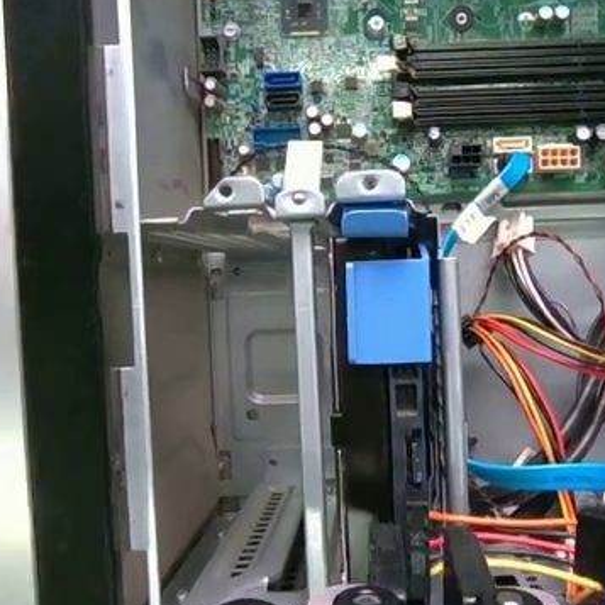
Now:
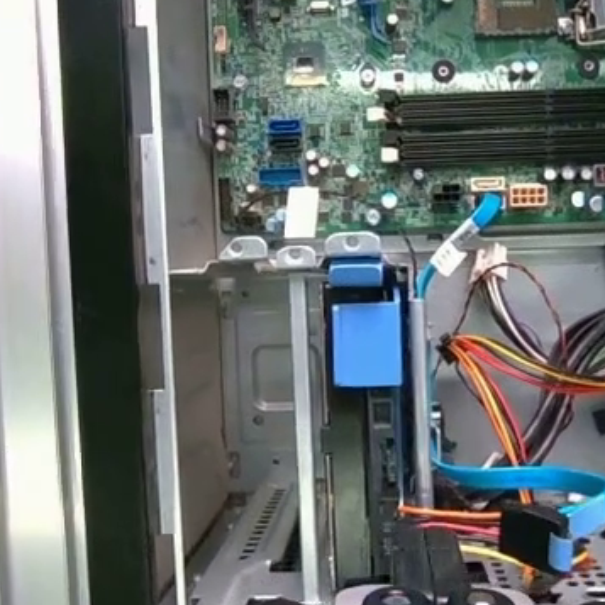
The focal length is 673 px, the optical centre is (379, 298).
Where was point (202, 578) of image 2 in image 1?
[187, 598]
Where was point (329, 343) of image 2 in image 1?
[341, 311]
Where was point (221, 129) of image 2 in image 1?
[209, 83]
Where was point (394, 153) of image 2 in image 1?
[406, 108]
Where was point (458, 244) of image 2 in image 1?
[484, 208]
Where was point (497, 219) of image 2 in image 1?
[523, 184]
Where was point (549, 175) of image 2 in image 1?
[583, 134]
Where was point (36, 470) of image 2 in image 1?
[1, 472]
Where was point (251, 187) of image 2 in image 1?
[244, 148]
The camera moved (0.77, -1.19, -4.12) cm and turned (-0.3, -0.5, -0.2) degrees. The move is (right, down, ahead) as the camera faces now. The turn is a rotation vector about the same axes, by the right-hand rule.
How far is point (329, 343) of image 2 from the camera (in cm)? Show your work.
In image 1: (341, 311)
Lens distortion: small
Without the rotation = (341, 311) rotated by (0.3, 0.5, 0.2) degrees = (347, 307)
Parallax in y = 307 - 343 = -36 px
Pixels from centre = 307 - 298 = 9 px
Depth = (focal length · move down - pixels from centre · move ahead) / parallax = (673 · (-1.19) - 9 · (-4.12)) / (-36) = (-800.87 - (-37.08)) / (-36) = -763.79 / (-36) = 21.2 cm
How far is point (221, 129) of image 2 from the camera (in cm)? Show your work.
In image 1: (209, 83)
Lens distortion: small
Without the rotation = (209, 83) rotated by (0.3, 0.5, 0.2) degrees = (216, 79)
Parallax in y = 79 - 129 = -50 px
Pixels from centre = 79 - 298 = -219 px
Depth = (focal length · move down - pixels from centre · move ahead) / parallax = (673 · (-1.19) - (-219) · (-4.12)) / (-50) = (-800.87 - 902.28) / (-50) = -1703.15 / (-50) = 34.1 cm
